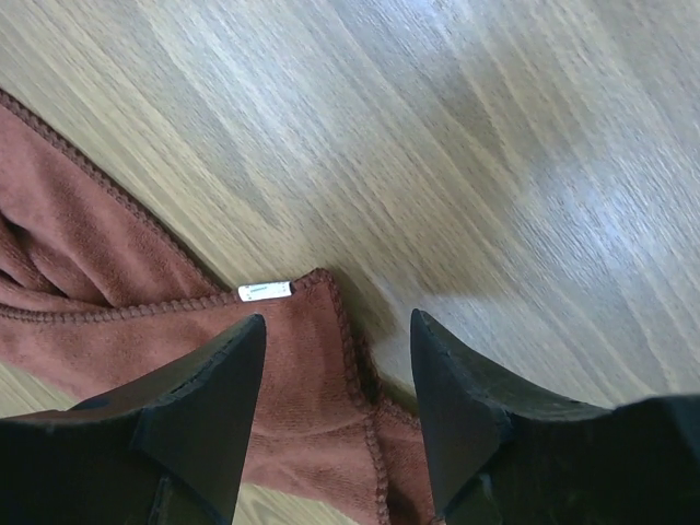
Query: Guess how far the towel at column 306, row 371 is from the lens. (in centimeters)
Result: Approximately 16.9 cm
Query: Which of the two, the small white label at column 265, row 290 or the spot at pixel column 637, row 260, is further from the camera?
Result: The small white label at column 265, row 290
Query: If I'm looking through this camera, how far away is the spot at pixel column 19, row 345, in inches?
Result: Approximately 7.7 in
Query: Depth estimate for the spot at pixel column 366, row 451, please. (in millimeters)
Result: Approximately 183 mm
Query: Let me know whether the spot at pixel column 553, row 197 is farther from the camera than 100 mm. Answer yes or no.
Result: Yes
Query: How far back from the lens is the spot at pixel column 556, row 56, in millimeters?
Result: Approximately 122 mm
